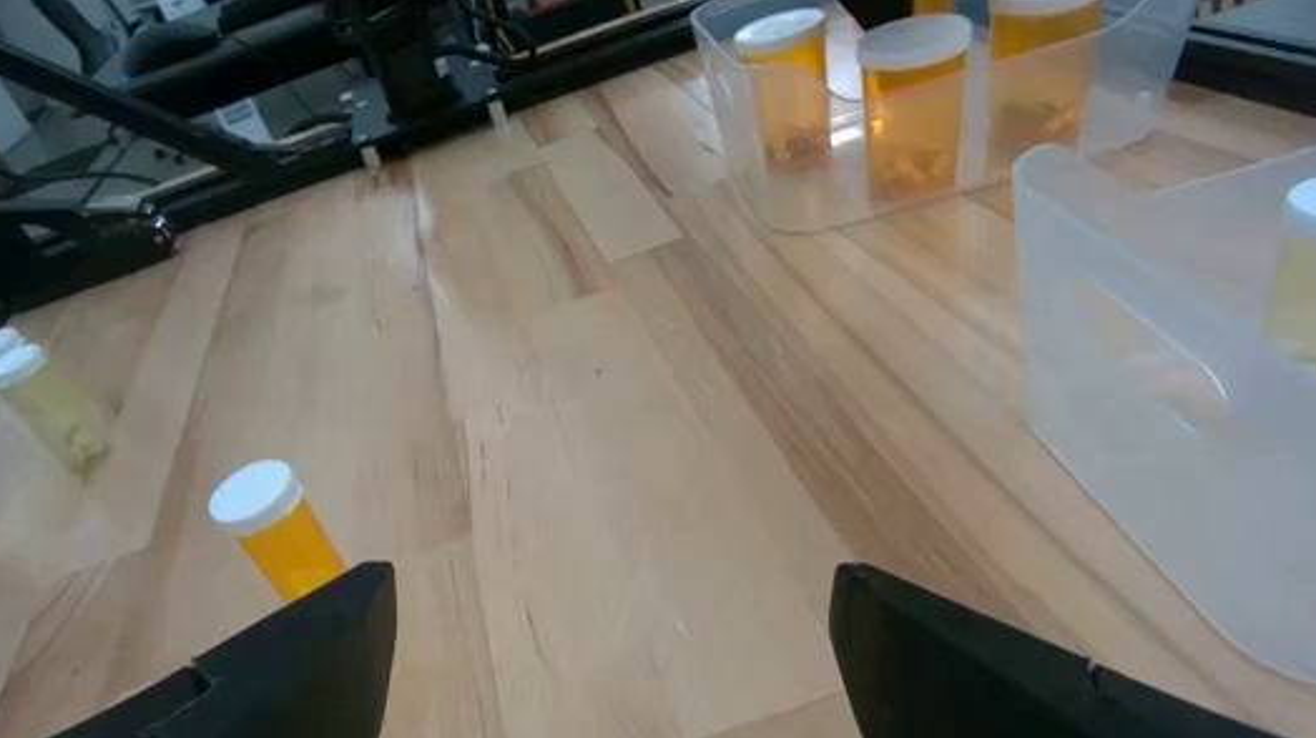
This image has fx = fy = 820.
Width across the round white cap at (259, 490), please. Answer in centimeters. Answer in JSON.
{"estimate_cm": 2.5}

